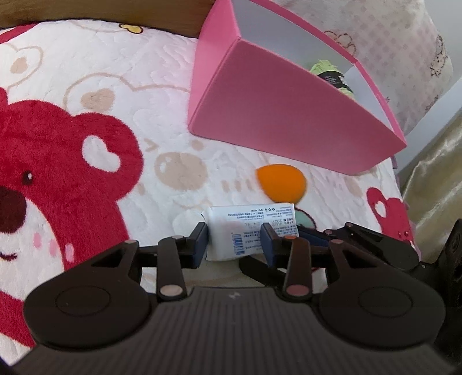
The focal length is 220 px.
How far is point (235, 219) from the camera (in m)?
0.153
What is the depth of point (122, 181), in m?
0.153
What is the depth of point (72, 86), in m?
0.157
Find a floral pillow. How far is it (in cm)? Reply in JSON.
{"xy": [390, 43], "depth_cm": 28.6}
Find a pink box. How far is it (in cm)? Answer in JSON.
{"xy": [289, 124], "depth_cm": 19.4}
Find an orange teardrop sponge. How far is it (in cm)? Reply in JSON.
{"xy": [281, 183], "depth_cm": 20.0}
